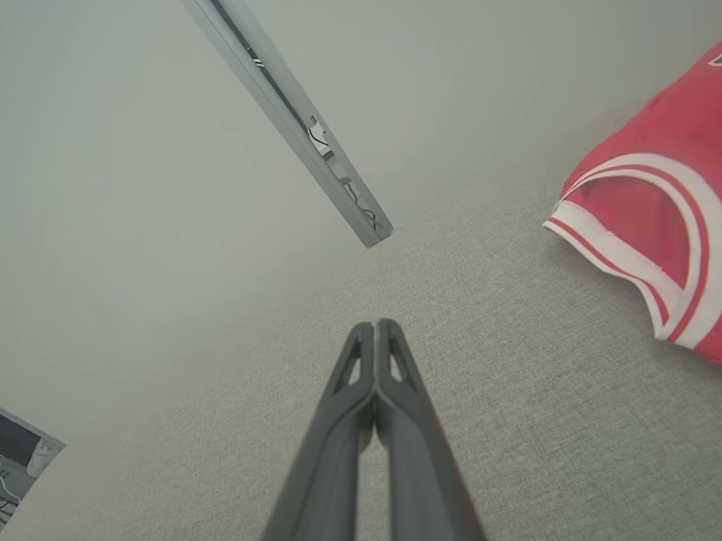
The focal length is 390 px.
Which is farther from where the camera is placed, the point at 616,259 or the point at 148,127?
the point at 148,127

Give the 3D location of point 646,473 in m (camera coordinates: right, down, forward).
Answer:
(0.127, 0.090, 0.162)

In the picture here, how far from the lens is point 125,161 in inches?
27.89

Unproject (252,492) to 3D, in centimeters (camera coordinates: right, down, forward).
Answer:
(-8.1, 16.5, 28.0)

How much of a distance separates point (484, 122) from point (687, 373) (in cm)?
62.1

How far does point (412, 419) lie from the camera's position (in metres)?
0.072

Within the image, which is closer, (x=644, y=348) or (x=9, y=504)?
(x=644, y=348)

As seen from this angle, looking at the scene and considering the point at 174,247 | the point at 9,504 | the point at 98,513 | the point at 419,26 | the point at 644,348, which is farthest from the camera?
the point at 9,504

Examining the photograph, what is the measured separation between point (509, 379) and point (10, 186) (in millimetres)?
892

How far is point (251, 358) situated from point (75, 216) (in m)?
0.549

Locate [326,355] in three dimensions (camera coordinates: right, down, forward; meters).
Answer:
(-0.032, 0.078, 0.353)

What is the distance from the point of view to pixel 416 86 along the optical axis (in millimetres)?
682

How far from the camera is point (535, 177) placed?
0.396 meters

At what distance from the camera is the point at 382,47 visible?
25.78 inches

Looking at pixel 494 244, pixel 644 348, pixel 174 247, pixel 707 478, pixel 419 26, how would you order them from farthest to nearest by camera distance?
pixel 174 247, pixel 419 26, pixel 494 244, pixel 644 348, pixel 707 478

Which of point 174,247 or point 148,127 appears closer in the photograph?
point 148,127

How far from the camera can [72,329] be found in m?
0.851

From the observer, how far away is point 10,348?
0.859 meters

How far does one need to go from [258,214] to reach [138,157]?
0.221 metres

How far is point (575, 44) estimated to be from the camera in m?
0.659

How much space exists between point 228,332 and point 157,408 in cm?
38.2

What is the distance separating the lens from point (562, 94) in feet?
2.283

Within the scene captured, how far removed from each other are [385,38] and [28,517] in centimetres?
89.8
